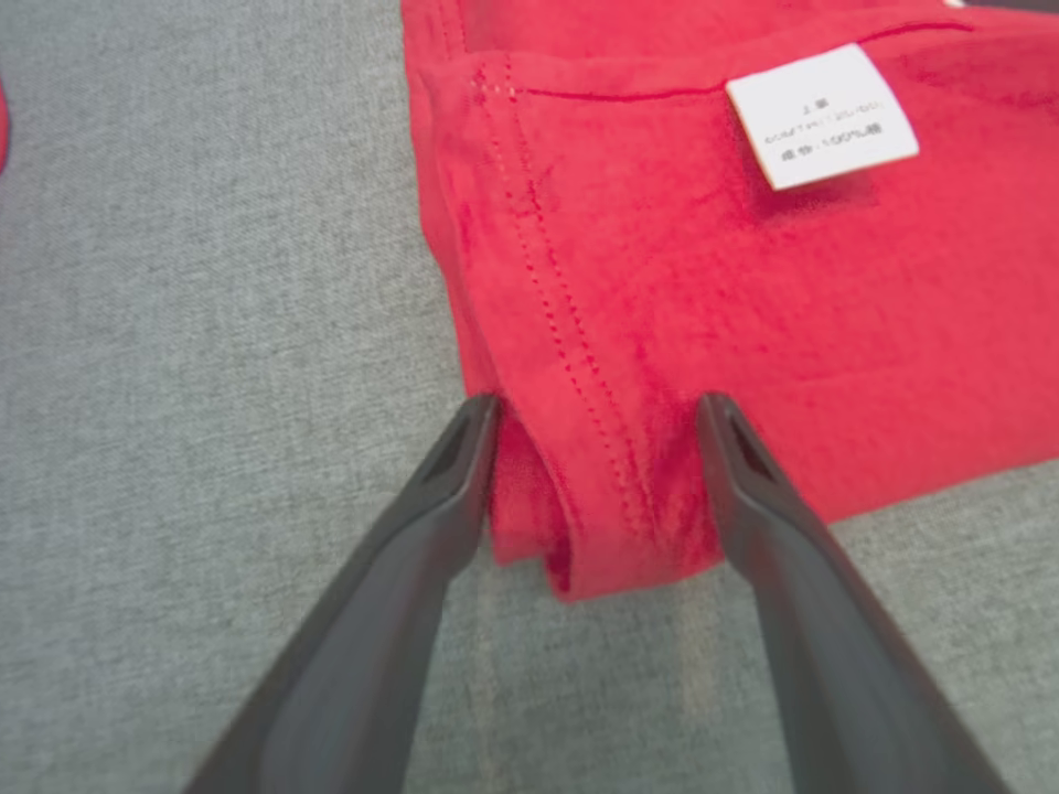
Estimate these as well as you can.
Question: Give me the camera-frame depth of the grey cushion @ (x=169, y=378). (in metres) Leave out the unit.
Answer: 0.114

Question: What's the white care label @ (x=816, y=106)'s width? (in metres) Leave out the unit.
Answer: 0.027

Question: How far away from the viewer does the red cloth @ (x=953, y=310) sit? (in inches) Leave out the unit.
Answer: 4.3

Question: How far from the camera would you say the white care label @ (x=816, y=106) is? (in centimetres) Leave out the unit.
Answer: 10.3

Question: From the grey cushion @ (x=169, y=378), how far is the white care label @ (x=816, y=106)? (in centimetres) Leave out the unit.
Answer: 14.5

